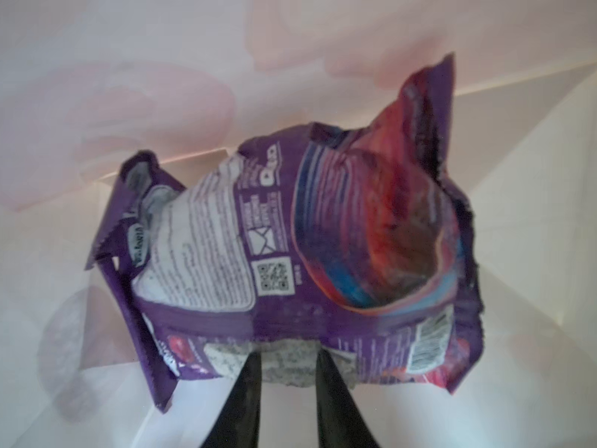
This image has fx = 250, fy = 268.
Should the robot shift its gripper right or left to close the space between the gripper and the purple snack packet at (318, 240)? Answer: Right
where is the purple snack packet at (318, 240) relative to the bag at (275, 232) in camera left/right, up/down, forward/back terms? Answer: Right 0.014 meters, down 0.002 meters, back 0.002 meters
